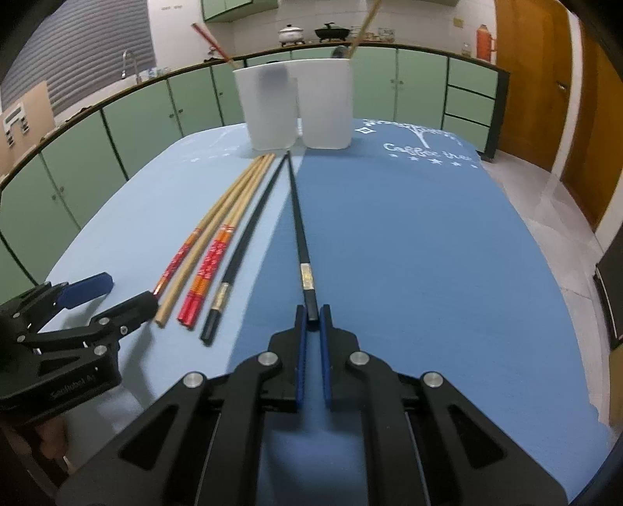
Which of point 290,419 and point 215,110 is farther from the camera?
point 215,110

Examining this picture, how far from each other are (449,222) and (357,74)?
1796 millimetres

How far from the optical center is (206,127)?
4.972 feet

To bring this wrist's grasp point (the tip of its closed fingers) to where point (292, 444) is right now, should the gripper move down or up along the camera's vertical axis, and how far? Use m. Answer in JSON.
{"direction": "down", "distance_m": 0.051}

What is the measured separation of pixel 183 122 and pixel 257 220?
164.7cm

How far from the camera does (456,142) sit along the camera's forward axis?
313 millimetres

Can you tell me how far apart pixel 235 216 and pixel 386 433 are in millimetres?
191

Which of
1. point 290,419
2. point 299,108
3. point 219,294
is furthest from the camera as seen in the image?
point 299,108

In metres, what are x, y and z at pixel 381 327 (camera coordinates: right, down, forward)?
(0.038, 0.040, 0.123)

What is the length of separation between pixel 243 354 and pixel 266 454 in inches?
2.21

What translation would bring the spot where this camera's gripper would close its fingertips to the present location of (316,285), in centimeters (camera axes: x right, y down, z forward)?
(0.1, -1.8, 1.8)

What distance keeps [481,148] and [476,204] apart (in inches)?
70.04

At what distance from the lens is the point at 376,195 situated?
0.21 m

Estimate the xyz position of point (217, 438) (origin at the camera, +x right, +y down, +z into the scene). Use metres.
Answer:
(-0.024, 0.046, 0.043)

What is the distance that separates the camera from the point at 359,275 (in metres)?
0.15

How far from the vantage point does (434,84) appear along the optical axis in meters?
1.19

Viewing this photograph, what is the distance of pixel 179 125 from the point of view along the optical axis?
127.1cm

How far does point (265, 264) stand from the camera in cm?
16.2

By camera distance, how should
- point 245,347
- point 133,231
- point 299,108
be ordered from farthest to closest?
point 299,108
point 133,231
point 245,347

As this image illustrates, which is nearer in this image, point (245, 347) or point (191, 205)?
point (245, 347)

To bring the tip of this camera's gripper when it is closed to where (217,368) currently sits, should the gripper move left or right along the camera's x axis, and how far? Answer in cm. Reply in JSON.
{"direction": "left", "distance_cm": 5.2}

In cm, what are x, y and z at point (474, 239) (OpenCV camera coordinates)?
(13.3, -1.2, 16.3)

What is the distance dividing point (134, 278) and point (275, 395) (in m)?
0.17

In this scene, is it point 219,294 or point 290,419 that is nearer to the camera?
point 290,419

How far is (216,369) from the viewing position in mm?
111

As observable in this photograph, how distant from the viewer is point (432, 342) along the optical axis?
113 mm

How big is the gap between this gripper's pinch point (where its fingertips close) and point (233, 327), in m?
0.05
